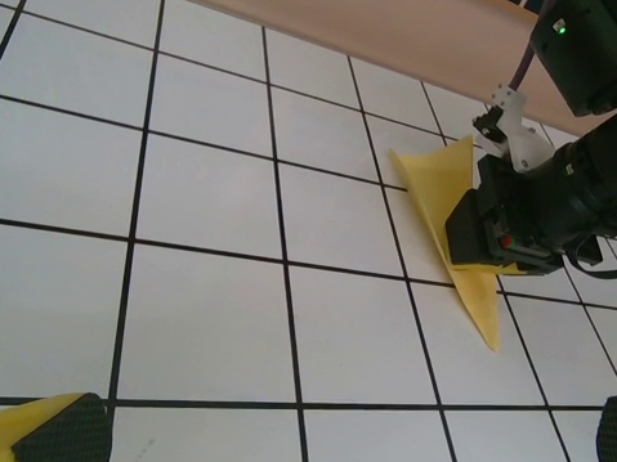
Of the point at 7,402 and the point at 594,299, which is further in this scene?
the point at 594,299

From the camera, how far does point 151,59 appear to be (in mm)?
427

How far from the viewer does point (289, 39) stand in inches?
21.19

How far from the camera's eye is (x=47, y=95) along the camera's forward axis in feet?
1.180

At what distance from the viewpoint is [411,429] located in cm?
30.9

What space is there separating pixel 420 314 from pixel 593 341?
0.607 feet

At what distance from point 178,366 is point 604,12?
30.9 centimetres

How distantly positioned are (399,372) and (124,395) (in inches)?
6.64

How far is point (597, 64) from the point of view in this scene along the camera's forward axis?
0.278m

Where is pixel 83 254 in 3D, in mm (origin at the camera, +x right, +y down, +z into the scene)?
(-127, 13, 298)

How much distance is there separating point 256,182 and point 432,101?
0.292 m

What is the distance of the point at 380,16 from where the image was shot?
576 mm

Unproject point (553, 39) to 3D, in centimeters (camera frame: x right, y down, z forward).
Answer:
(14.8, -11.6, 29.6)

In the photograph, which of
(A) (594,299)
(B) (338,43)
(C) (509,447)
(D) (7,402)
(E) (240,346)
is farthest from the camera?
(B) (338,43)

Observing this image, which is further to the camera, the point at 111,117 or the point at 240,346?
the point at 111,117

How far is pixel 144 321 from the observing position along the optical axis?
28.8 centimetres

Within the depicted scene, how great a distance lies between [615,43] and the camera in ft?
0.891

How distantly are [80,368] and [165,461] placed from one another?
0.062 metres

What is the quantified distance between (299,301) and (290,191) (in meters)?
0.099

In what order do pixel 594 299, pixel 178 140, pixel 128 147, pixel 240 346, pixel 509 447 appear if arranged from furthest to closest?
1. pixel 594 299
2. pixel 178 140
3. pixel 128 147
4. pixel 509 447
5. pixel 240 346

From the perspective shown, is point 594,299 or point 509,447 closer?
point 509,447

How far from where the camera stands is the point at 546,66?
310 millimetres

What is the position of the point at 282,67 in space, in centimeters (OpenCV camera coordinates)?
(-2.5, -16.0, 50.1)
